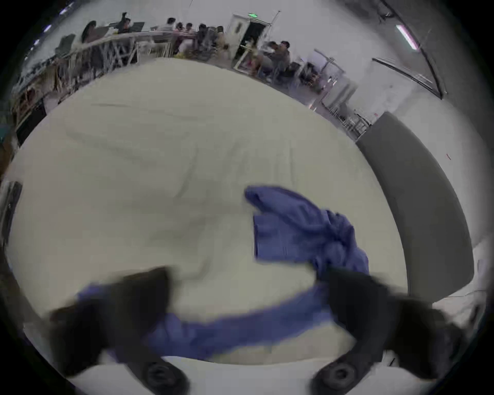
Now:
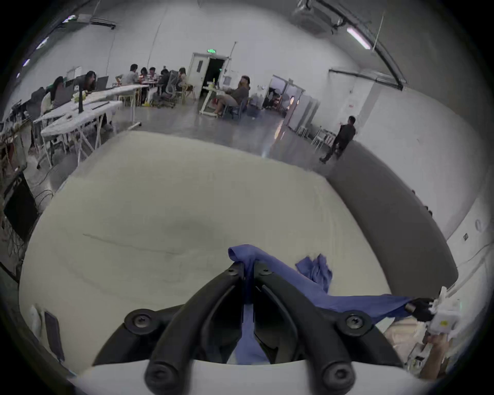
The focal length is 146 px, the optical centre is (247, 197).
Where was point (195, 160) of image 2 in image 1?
[228, 80]
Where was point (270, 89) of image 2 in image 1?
[309, 64]
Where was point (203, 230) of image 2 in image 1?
[226, 116]
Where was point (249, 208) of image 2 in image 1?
[280, 121]
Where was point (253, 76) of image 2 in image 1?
[292, 44]
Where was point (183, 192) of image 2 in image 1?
[210, 91]
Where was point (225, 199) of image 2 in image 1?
[255, 106]
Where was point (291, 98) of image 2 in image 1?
[328, 78]
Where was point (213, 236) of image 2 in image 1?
[237, 123]
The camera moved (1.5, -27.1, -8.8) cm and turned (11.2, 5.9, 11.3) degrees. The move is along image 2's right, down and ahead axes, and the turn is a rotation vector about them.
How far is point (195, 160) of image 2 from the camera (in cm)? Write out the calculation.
Match in image 1: (228, 80)
Lens distortion: too large to triangulate
Depth ≈ 85.1 cm
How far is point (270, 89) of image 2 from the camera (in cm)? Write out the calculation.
Match in image 1: (309, 64)
Lens distortion: too large to triangulate
Depth ≈ 562.2 cm
